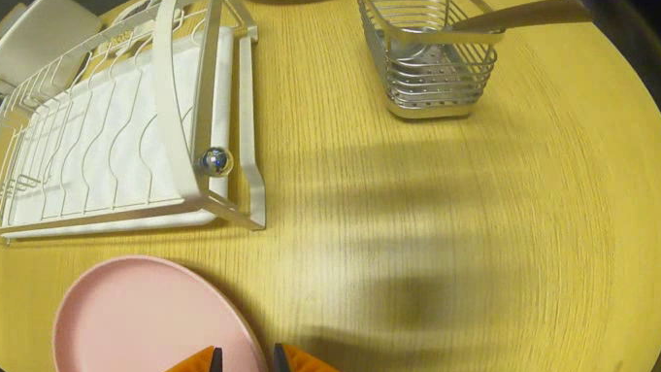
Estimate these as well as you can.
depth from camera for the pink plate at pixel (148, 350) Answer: 19 centimeters
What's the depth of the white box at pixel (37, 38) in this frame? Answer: 26 centimeters
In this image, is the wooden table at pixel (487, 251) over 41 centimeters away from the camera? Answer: nope
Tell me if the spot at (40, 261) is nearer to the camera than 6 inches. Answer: nope
